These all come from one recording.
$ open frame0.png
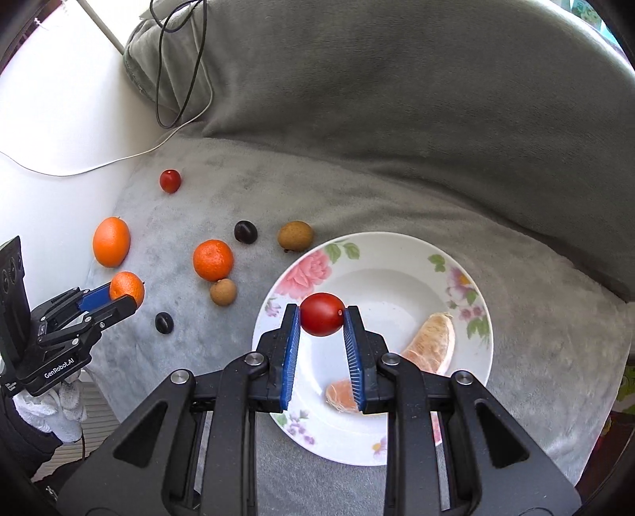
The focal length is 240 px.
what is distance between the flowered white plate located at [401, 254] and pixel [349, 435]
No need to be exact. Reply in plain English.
Looks like 15 centimetres.
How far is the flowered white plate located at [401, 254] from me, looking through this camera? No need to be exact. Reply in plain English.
Estimated at 18 centimetres.
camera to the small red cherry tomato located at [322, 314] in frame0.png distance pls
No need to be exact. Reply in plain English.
It's about 12 centimetres away.
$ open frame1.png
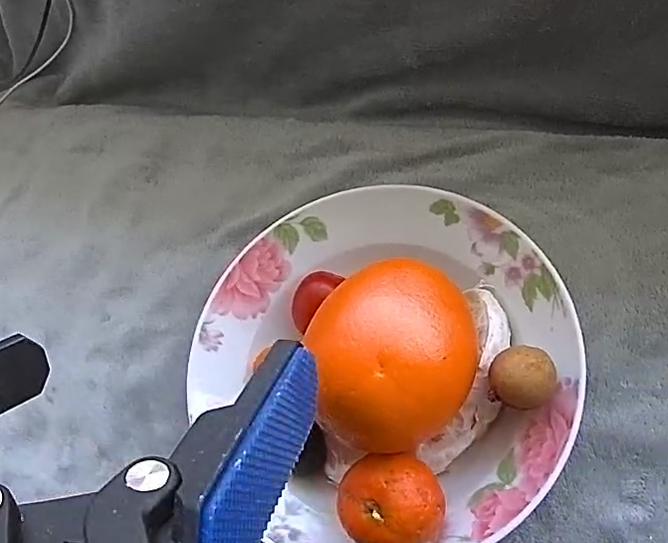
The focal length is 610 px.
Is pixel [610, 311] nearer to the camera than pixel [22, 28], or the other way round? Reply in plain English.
The closer one is pixel [610, 311].
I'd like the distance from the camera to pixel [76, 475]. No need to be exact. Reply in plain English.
That's 32 centimetres.
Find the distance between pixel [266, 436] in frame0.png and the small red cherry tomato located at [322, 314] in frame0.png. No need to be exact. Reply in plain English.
15 centimetres
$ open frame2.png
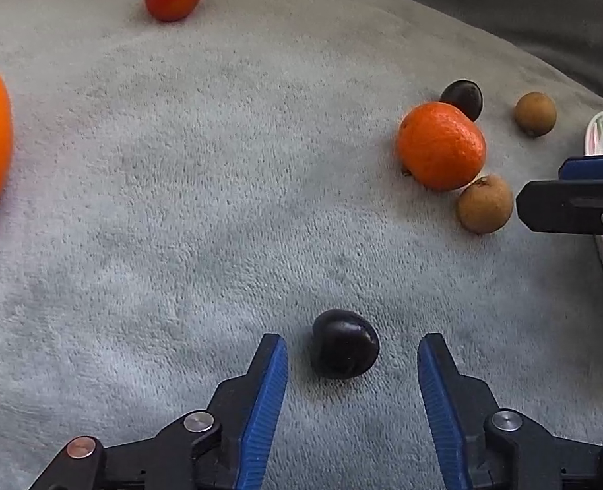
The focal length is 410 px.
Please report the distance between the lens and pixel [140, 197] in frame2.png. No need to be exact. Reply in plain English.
Its depth is about 15 centimetres.
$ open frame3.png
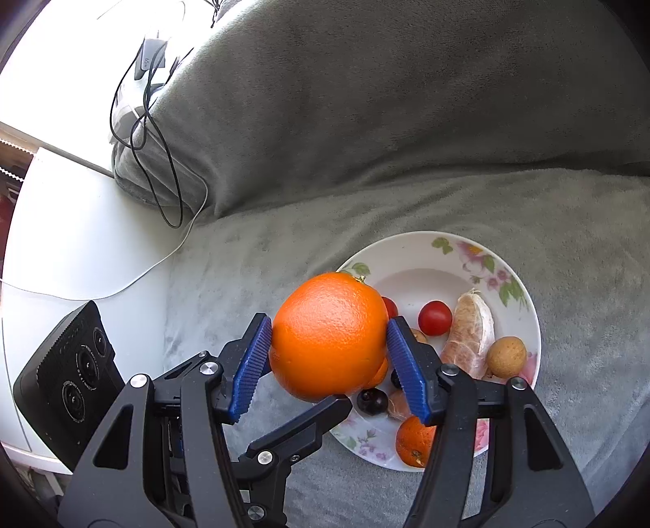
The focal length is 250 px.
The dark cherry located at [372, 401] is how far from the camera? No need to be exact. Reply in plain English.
About 16 centimetres from the camera.
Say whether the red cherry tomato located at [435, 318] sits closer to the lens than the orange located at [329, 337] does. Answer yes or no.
No
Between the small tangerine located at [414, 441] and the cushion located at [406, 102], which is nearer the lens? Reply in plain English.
The small tangerine is closer to the camera.
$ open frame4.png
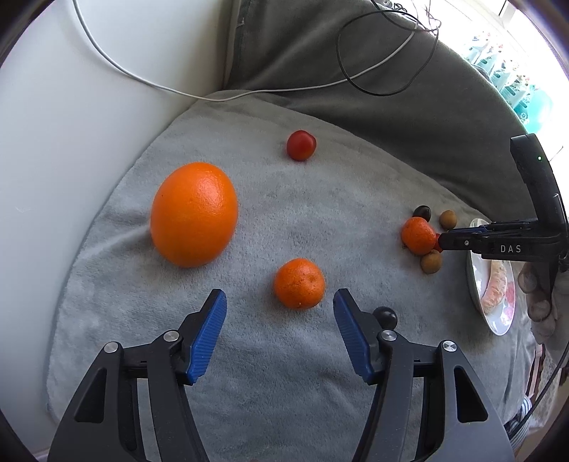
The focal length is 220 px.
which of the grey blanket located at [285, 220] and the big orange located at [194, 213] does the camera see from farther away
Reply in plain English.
That's the grey blanket.
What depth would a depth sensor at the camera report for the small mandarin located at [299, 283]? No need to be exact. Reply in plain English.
14 centimetres.
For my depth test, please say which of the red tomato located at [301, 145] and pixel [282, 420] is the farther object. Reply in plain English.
The red tomato located at [301, 145] is deeper.
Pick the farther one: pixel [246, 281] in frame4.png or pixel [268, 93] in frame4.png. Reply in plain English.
Pixel [268, 93] in frame4.png is farther.
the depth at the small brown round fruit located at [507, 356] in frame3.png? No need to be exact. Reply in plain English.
Its depth is about 11 centimetres.
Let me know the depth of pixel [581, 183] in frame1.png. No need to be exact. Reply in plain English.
About 29 centimetres from the camera.
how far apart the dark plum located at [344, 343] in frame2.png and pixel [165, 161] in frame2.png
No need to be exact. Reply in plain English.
Estimated: 10 centimetres.
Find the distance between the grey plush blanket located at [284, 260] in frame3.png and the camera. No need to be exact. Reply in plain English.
Approximately 28 centimetres.
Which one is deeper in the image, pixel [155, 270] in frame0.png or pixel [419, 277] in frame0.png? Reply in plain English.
It would be pixel [155, 270] in frame0.png.
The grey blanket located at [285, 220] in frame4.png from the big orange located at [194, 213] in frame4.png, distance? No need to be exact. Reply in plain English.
Roughly 9 centimetres.
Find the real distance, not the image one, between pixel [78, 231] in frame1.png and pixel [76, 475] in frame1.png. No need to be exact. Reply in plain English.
Just about 16 centimetres.
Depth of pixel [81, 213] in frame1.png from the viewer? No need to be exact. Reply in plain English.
40 centimetres, roughly.
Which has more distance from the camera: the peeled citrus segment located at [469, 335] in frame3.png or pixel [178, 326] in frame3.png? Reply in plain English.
Looks like pixel [178, 326] in frame3.png.
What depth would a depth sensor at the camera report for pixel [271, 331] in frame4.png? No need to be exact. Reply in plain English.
Maybe 15 centimetres.
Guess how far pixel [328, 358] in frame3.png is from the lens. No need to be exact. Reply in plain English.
It's about 10 centimetres away.
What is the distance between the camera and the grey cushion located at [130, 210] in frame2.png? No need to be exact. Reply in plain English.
I'd estimate 15 centimetres.
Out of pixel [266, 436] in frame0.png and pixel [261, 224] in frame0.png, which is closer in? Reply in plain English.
Pixel [266, 436] in frame0.png is nearer.
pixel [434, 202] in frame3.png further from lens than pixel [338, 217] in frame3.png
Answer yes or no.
No
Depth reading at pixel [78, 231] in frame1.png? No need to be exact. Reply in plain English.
39 centimetres or so.
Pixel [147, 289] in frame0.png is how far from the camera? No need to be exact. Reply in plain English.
26 centimetres or so.
